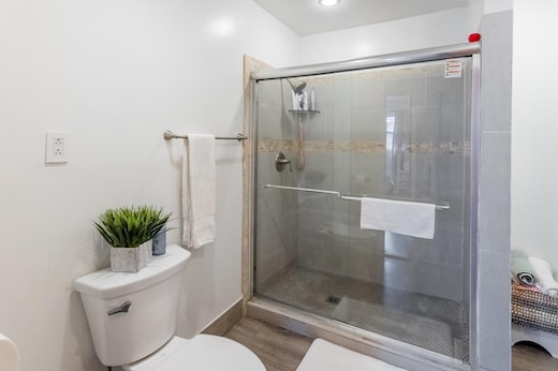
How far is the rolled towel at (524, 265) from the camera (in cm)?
194.7
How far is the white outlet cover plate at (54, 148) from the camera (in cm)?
118.4
